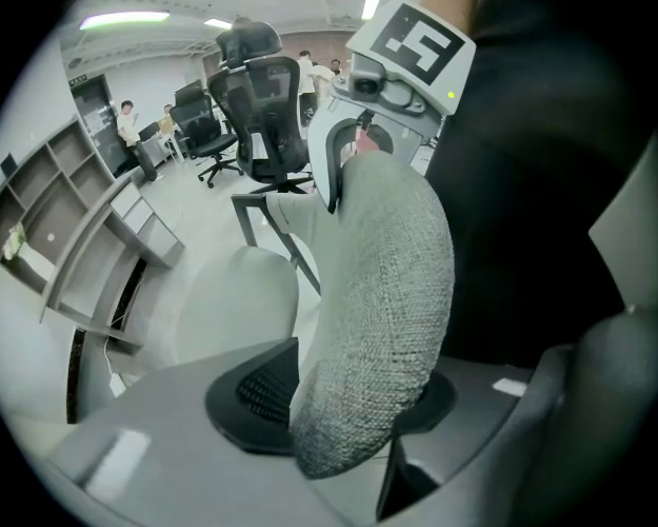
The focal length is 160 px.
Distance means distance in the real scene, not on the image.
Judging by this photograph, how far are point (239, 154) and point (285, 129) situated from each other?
1.337 ft

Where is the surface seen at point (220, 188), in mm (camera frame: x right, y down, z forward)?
(-1300, -905, 1586)

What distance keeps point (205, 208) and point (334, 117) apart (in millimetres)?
1896

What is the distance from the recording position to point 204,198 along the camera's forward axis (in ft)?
4.89

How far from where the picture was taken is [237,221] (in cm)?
126.7

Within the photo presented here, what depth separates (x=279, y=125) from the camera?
2.339 feet

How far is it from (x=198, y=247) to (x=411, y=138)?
1540 millimetres

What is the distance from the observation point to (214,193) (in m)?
1.53

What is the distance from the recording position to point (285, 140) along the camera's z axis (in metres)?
0.80

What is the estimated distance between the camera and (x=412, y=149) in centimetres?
12.3

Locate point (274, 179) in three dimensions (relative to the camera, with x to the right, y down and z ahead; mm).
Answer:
(-372, -570, 976)

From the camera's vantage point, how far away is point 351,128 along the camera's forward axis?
0.13m

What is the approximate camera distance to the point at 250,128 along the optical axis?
693 millimetres

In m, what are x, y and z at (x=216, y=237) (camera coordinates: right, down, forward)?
(-0.950, -0.218, 1.171)

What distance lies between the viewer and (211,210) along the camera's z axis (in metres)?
1.37
